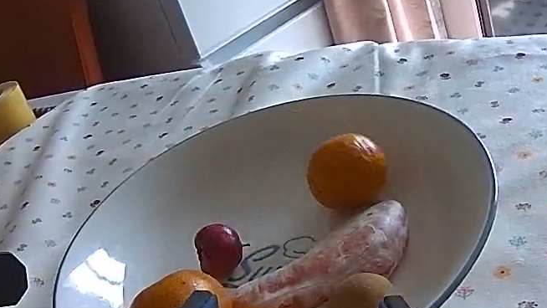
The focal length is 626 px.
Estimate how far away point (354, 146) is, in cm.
30.1
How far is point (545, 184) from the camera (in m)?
0.29
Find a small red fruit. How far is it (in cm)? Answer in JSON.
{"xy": [216, 247], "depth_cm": 29.3}
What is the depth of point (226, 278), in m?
0.30
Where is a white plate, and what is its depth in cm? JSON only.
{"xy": [127, 231], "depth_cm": 32.4}
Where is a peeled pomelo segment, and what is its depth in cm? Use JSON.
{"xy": [336, 266], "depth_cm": 25.1}
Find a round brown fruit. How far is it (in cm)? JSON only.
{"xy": [358, 306], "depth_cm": 22.8}
